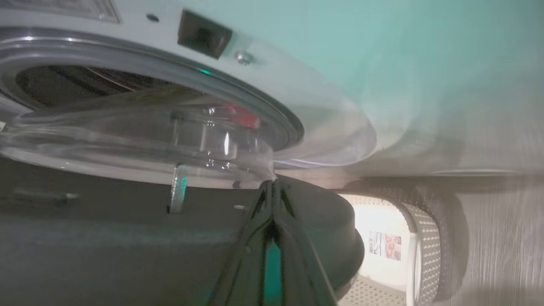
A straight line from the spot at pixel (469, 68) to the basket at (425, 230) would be 11.5 in long.
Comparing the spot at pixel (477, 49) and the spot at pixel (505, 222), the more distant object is the spot at pixel (505, 222).
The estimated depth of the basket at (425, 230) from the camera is 12.3 in.
